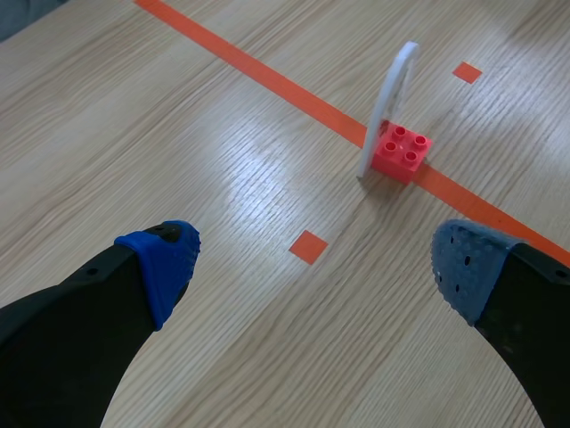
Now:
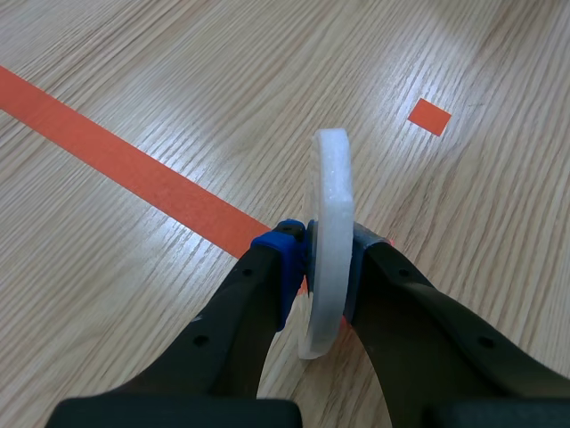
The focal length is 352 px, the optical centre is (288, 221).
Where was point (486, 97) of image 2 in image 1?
[510, 63]
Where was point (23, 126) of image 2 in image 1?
[228, 67]
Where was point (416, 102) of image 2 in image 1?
[459, 63]
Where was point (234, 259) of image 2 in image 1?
[338, 136]
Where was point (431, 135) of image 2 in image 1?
[466, 83]
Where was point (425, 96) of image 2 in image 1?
[466, 60]
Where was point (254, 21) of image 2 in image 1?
[359, 14]
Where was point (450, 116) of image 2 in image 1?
[481, 73]
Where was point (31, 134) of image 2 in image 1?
[232, 71]
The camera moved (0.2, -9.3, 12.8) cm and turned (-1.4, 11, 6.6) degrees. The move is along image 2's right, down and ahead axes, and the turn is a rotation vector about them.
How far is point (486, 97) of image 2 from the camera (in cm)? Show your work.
In image 1: (510, 63)
Lens distortion: small
With the camera's turn undone = (510, 63) rotated by (1.4, -11, -6.6) degrees = (409, 48)
Disparity in x = 409 - 486 = -77 px
Pixels from centre = 409 - 288 = 121 px
Depth = (focal length · move right - pixels from centre · move ahead) / disparity = (352 · 0.2 - 121 · 12.8) / (-77) = (70.4 - 1548.8) / (-77) = -1478.4 / (-77) = 19.2 cm
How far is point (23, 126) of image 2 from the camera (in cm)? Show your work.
In image 1: (228, 67)
Lens distortion: small
With the camera's turn undone = (228, 67) rotated by (1.4, -11, -6.6) degrees = (135, 60)
Disparity in x = 135 - 23 = 112 px
Pixels from centre = 135 - 288 = -153 px
Depth = (focal length · move right - pixels from centre · move ahead) / disparity = (352 · 0.2 - (-153) · 12.8) / 112 = (70.4 - (-1958.4)) / 112 = 2028.8 / 112 = 18.1 cm
